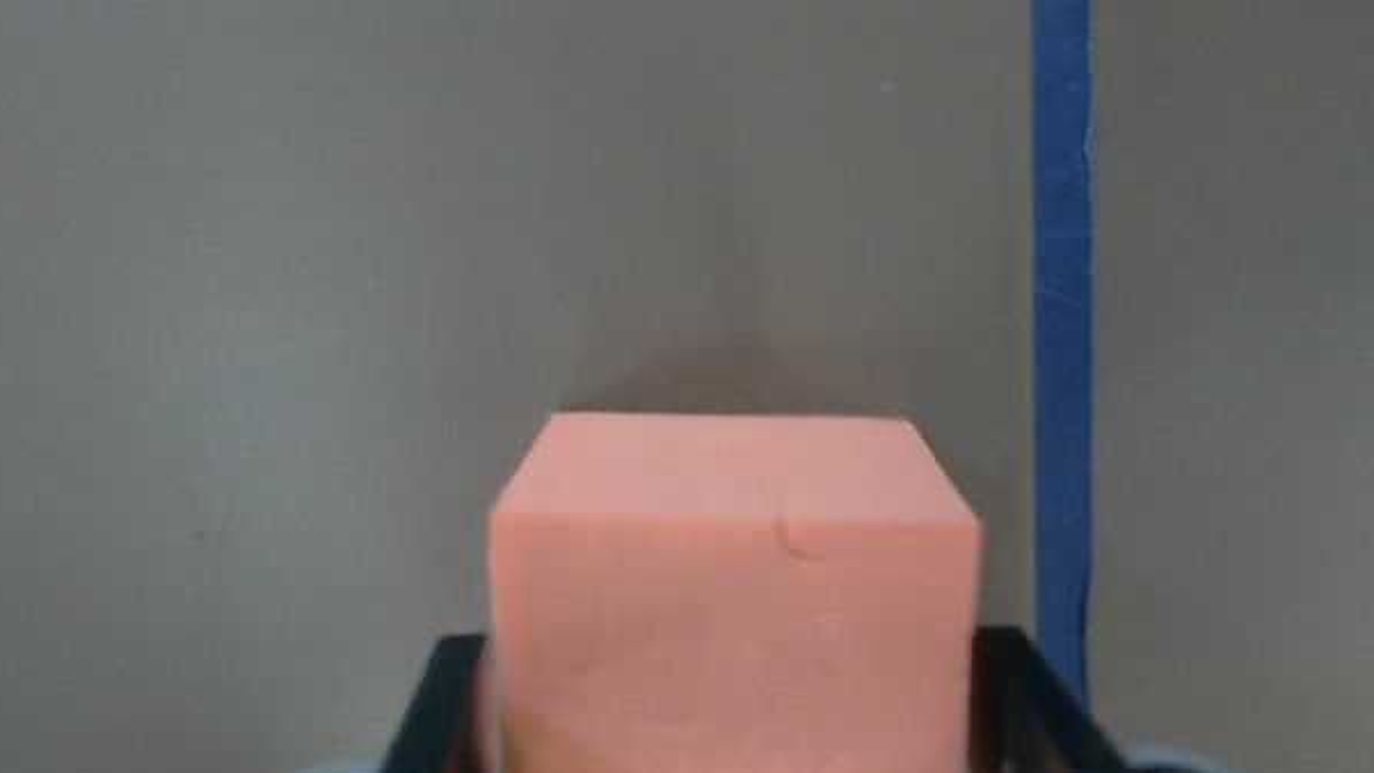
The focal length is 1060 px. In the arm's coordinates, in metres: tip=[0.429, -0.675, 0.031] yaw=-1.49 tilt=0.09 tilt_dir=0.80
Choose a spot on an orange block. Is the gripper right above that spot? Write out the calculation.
Orange block: at (735, 639)
Where the gripper would land: (726, 678)
Gap right in the picture ≈ 0.001 m
Gap up in the picture ≈ 0.017 m
Picture right, in the arm's axes = (cos(yaw), sin(yaw)) = (cos(-1.49), sin(-1.49)) = (0.081, -0.997)
Picture up, in the arm's axes = (-sin(yaw), cos(yaw)) = (0.997, 0.081)
Move = gap right · picture right + gap up · picture up = 0.001 · (0.081, -0.997) + 0.017 · (0.997, 0.081) = (0.017, 0.000) m
Target = tip + move = (0.429, -0.675) + (0.017, 0.000) = (0.446, -0.675) m
Length of the move = √(0.017² + 0.000²) = 0.017 m
Lined up (within 0.02 m)? 0.017 < 0.02, so yes
